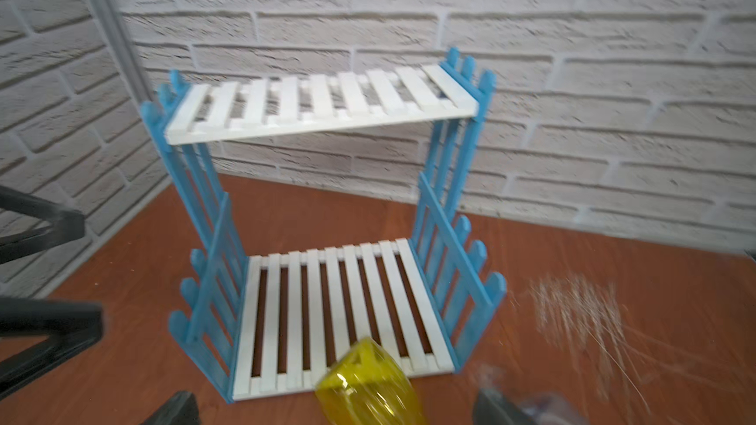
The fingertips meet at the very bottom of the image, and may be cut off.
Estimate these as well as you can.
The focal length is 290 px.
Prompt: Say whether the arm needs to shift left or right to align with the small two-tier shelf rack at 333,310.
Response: Left, that's it.

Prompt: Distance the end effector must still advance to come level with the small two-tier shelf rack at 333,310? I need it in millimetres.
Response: Around 290 millimetres to go.

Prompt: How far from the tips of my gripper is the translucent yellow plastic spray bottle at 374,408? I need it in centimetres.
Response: 21 centimetres, roughly.

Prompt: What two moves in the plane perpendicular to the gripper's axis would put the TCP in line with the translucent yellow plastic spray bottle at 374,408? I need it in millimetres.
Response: Move the gripper 33 millimetres right and 173 millimetres down.

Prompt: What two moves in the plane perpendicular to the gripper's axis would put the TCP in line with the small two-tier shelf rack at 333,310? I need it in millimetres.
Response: The sideways and vertical offset from the gripper's axis to the small two-tier shelf rack at 333,310 is 11 millimetres left and 198 millimetres down.

